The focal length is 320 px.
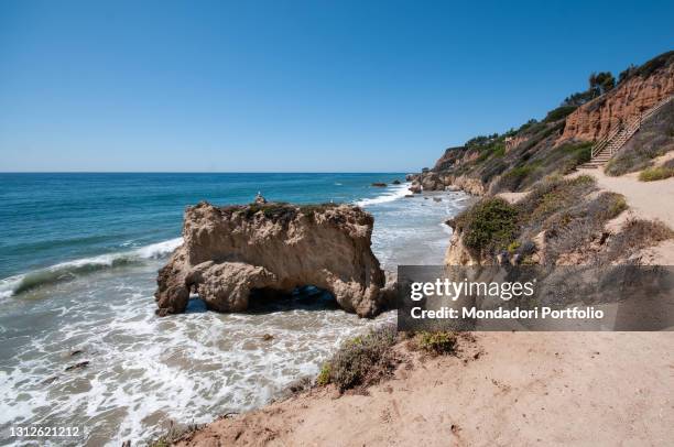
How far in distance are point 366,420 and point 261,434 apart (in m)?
1.65

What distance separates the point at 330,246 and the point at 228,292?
13.1 feet

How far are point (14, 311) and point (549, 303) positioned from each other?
17.4 metres

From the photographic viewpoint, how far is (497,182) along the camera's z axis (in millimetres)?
27828

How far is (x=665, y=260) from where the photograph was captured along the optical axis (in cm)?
575

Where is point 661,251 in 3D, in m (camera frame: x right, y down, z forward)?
(6.24, 0.54, 6.07)

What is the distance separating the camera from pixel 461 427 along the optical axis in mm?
4137

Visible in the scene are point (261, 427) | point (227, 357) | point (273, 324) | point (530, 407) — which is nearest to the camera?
point (530, 407)

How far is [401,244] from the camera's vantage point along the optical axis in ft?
64.6

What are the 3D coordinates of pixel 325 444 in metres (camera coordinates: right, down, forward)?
(-0.16, 3.03, 4.32)

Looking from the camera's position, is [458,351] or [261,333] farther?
[261,333]

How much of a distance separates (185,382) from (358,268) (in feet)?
19.9

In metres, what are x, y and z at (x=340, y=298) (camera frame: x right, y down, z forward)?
(0.13, 2.63, 11.01)

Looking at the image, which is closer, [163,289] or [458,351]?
[458,351]

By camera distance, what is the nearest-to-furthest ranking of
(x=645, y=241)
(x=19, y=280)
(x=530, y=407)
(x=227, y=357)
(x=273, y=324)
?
(x=530, y=407) → (x=645, y=241) → (x=227, y=357) → (x=273, y=324) → (x=19, y=280)

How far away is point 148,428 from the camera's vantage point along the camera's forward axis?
6281 mm

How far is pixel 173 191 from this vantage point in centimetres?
7194

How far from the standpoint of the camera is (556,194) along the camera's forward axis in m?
10.6

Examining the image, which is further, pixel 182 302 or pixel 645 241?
pixel 182 302

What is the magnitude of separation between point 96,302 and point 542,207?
54.9 ft

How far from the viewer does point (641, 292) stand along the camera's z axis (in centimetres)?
536

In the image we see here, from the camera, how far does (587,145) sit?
27031mm

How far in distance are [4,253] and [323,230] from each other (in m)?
21.5
